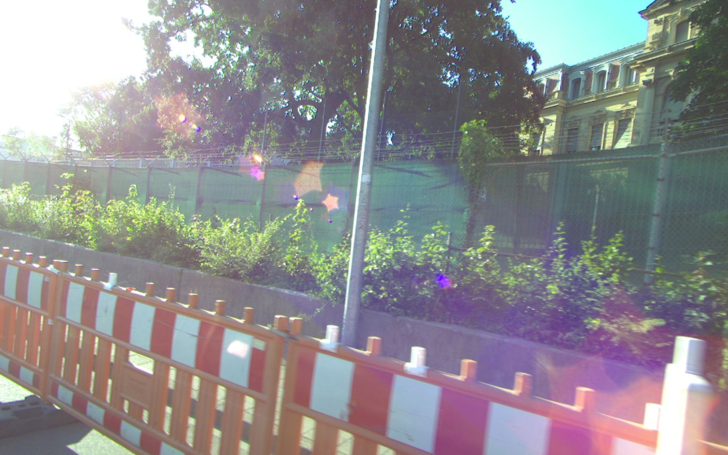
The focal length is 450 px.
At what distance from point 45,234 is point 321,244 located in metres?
6.01

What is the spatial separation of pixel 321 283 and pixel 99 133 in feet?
207

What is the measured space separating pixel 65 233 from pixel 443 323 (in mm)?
8725

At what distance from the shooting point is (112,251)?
8.31m

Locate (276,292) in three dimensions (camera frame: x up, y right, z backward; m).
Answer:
(-0.82, -1.15, -5.91)

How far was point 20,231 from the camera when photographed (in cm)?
1037

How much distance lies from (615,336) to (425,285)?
6.42ft

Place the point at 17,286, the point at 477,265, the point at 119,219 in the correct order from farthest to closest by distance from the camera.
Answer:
1. the point at 119,219
2. the point at 477,265
3. the point at 17,286

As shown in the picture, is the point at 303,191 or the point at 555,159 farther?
the point at 303,191

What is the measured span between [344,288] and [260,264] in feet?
6.38

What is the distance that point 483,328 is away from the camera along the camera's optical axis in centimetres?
474

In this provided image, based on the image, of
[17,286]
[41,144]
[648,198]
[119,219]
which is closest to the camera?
[17,286]

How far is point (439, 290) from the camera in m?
5.05

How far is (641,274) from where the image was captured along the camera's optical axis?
18.0 ft

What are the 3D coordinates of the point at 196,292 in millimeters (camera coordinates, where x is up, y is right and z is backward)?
(-945, -2507, -6720)

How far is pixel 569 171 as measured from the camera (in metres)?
6.14

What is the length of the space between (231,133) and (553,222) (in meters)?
21.3

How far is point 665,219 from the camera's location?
5.43m

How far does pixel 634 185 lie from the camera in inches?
224

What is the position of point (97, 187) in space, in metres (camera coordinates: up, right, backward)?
(1.20, -8.44, -14.39)

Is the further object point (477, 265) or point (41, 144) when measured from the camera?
point (41, 144)

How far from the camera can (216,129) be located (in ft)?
70.1

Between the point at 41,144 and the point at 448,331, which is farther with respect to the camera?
the point at 41,144
